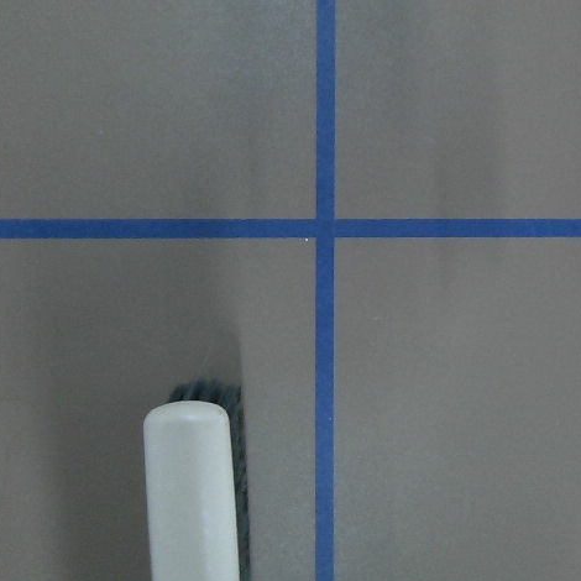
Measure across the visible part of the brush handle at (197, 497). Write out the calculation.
Actual size ≈ 3.8 cm
Edges: (147, 500), (234, 495)
Size in the image = √((234 − 147)² + (500 − 495)²) = 87 px
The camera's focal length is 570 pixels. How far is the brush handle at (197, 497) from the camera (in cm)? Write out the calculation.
Distance = focal length × actual size ÷ size in the image = 570 × 3.8 ÷ 87 = 24.9 cm
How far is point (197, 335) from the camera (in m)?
0.303
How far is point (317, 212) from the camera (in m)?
0.304
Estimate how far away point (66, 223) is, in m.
0.297
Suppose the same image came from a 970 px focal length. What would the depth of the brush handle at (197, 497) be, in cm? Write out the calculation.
Distance = focal length × actual size ÷ size in the image = 970 × 3.8 ÷ 87 = 42.4 cm
